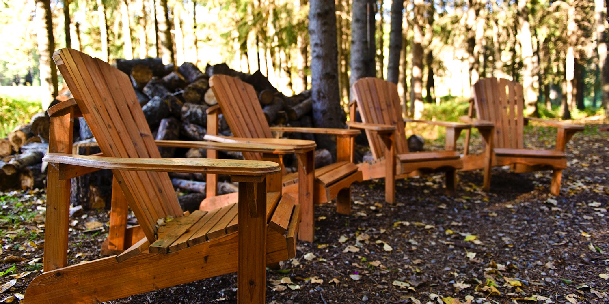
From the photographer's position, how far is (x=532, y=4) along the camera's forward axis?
14.5 meters

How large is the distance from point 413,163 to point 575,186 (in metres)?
2.19

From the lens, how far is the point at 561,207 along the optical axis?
11.8 feet

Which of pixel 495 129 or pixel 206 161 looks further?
pixel 495 129

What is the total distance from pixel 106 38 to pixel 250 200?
43.8 feet

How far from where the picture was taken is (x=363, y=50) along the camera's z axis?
559cm

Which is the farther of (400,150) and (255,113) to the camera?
(400,150)

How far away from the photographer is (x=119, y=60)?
4.51m

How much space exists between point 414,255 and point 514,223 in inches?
47.5

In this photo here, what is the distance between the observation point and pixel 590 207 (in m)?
3.54

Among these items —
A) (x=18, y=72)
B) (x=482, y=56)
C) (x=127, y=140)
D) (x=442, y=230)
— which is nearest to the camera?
(x=127, y=140)

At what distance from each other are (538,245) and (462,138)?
23.2ft

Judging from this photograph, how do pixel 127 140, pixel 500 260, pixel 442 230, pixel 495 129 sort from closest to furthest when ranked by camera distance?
pixel 127 140
pixel 500 260
pixel 442 230
pixel 495 129

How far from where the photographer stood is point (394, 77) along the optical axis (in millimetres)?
7480

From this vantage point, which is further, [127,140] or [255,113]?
[255,113]

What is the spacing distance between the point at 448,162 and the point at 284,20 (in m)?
6.24

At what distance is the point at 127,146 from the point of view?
6.52 feet

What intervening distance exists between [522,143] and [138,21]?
16.0 metres

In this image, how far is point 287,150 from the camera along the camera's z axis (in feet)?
6.89

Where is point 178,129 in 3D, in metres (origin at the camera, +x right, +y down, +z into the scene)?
(-1.39, -0.24, 4.12)

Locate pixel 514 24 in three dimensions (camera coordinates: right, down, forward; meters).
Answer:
(8.88, -5.40, 15.82)

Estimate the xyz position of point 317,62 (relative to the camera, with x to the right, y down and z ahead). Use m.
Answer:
(0.17, -1.17, 4.88)

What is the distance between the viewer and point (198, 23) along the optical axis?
14938mm
